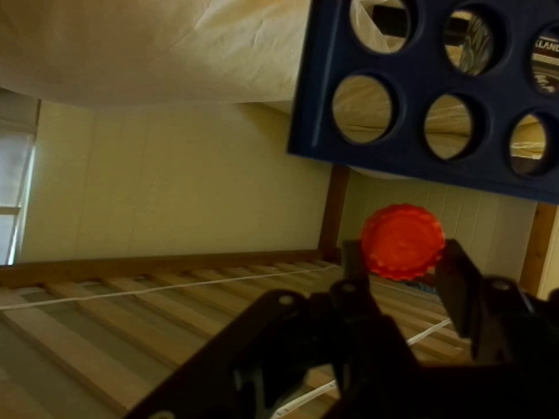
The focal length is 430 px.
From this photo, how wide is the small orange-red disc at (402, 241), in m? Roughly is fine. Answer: Maybe 0.03 meters.
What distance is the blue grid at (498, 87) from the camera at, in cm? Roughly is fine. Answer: 16 centimeters.
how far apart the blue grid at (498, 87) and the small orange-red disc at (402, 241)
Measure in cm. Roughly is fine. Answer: The distance is about 7 centimeters.
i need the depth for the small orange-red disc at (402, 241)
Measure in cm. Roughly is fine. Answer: Somewhere near 16 centimeters.
